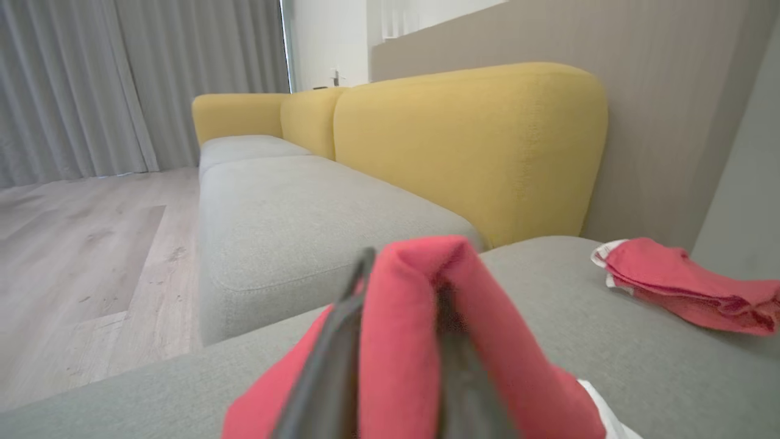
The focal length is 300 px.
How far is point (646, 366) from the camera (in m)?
0.240
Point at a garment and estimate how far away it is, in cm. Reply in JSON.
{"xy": [673, 278], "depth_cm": 30.2}
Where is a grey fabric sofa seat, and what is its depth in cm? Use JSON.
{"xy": [686, 378], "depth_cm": 22.8}
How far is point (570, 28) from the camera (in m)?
0.741
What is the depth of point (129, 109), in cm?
253.7
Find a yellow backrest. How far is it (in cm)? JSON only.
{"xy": [480, 138], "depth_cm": 67.0}
